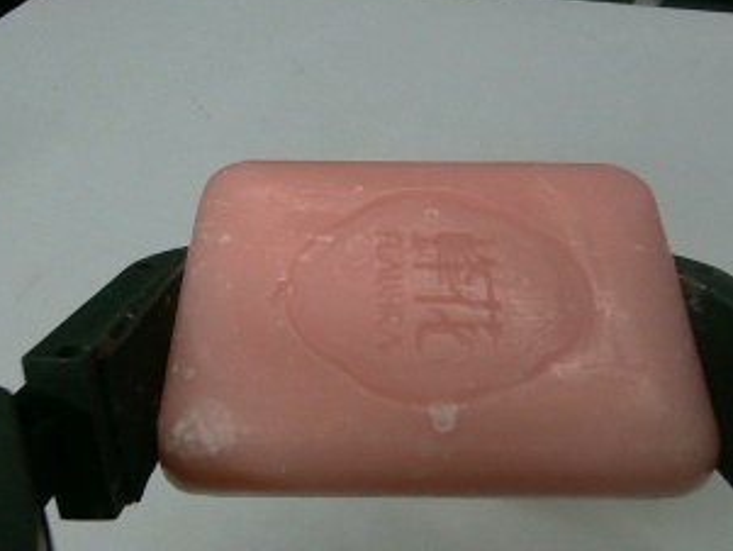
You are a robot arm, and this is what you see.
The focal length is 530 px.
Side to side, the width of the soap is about 0.049 meters.
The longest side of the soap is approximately 0.073 meters.
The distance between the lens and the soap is 0.072 meters.
